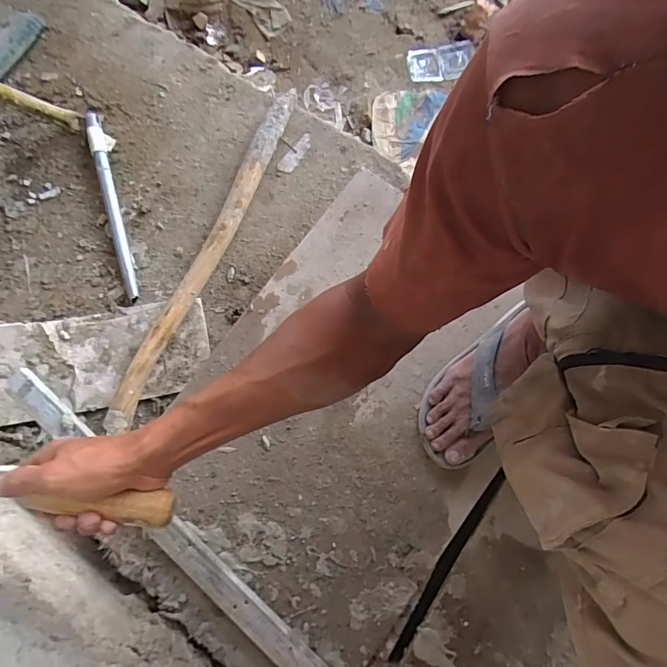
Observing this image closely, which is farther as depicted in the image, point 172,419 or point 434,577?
point 434,577

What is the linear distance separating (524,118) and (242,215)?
0.598 metres

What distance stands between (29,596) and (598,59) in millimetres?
628

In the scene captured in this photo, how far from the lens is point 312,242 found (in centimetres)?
65.6

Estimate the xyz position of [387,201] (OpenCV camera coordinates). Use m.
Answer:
(0.080, -0.198, 0.665)

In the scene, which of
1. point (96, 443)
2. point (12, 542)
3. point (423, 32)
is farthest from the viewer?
point (423, 32)

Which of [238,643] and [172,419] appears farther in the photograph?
[238,643]

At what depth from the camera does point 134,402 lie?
0.658 metres

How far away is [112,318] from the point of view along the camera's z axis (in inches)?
28.09

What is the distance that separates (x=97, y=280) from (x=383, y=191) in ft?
1.589

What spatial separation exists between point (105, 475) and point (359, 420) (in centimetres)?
33.4

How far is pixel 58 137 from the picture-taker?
0.772m

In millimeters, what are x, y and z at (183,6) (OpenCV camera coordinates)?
(-360, -783, 1066)

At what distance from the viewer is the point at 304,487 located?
60.3 centimetres

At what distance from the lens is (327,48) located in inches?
41.24

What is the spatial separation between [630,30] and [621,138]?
0.035 meters

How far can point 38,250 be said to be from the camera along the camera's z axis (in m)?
0.738

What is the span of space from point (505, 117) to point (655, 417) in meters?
0.179

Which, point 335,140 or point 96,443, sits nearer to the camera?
point 96,443

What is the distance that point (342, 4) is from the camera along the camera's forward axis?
1070mm

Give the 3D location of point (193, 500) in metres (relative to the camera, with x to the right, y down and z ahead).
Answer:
(-0.188, 0.224, 0.594)

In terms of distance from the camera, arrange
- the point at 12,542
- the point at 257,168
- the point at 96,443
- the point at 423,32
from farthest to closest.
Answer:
the point at 423,32, the point at 257,168, the point at 12,542, the point at 96,443

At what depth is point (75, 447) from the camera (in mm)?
383
